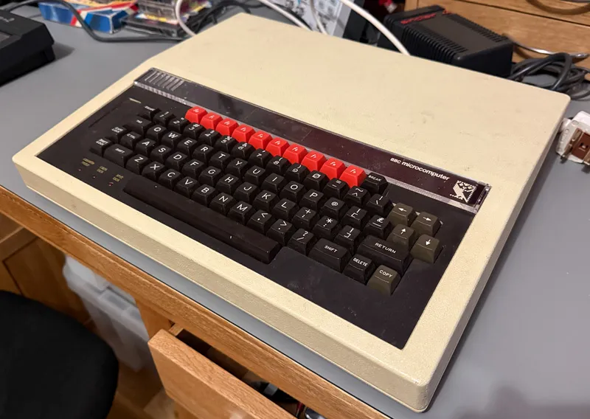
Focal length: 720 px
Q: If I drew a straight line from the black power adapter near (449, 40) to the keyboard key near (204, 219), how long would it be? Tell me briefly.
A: approx 0.339 m
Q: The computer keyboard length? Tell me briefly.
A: Estimated 0.395 m.
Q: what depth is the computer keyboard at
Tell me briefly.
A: 0.595 m from the camera.
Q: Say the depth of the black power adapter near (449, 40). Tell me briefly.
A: 0.747 m, roughly.
